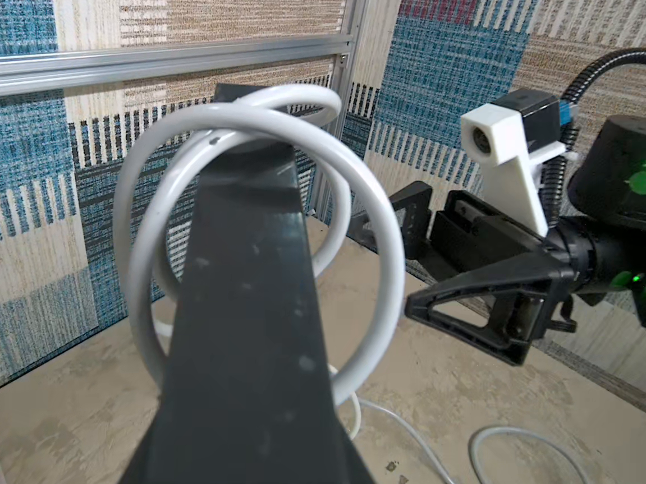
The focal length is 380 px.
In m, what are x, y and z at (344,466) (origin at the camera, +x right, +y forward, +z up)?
(0.003, 0.068, -0.034)

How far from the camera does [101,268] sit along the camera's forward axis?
19.80 inches

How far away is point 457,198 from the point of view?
33.3cm

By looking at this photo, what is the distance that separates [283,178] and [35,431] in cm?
49.6

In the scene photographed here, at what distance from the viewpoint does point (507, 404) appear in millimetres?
625

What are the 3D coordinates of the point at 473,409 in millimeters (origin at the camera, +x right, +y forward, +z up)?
(198, 602, -212)

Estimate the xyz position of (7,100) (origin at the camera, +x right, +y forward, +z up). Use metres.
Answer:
(-0.313, 0.310, 0.131)

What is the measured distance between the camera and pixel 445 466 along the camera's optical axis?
52.7 cm

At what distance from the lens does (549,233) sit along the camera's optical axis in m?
0.271

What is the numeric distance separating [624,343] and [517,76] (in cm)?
42.1

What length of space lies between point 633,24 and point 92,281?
31.15 inches

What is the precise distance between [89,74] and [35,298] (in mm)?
280

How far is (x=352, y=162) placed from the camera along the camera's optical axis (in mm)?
108

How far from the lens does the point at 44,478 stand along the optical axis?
0.385 metres

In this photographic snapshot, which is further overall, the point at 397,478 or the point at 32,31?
the point at 397,478

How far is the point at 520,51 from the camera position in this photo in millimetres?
622

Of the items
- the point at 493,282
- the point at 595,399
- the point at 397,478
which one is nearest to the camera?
the point at 493,282

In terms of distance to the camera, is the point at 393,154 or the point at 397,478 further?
the point at 393,154

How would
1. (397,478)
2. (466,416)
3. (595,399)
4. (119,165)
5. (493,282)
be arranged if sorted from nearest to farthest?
(493,282), (119,165), (397,478), (466,416), (595,399)

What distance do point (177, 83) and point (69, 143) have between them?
169 millimetres

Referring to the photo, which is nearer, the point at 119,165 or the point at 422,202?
the point at 422,202

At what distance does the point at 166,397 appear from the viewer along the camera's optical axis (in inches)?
2.74

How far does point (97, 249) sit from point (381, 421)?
44.1 cm
